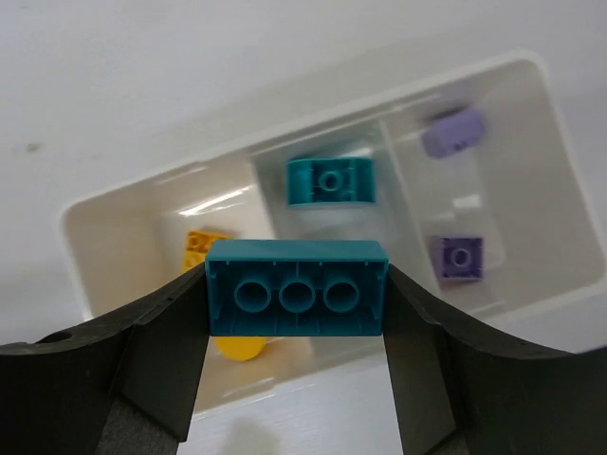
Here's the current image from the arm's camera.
the purple brick at pixel x=458, y=132 maximum length	4.5 centimetres.
camera depth of the purple brick at pixel x=458, y=132	26.3 centimetres.
the teal plastic brick at pixel x=272, y=288 len	6.1 centimetres.
the purple brick at pixel x=458, y=132 span across	2.8 centimetres.
the teal plastic brick at pixel x=272, y=288 width, estimated	3.5 centimetres.
